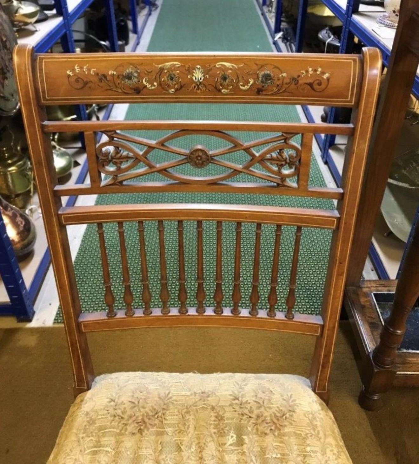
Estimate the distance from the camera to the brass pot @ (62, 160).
219.6 cm
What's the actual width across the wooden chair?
40.5 cm
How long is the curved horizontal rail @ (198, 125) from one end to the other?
39.2 cm
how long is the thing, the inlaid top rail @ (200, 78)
39.4 cm
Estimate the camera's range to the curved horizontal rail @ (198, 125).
90.4 cm
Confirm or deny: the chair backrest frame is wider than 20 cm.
yes
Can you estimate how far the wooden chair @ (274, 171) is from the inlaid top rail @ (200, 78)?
15.8 cm
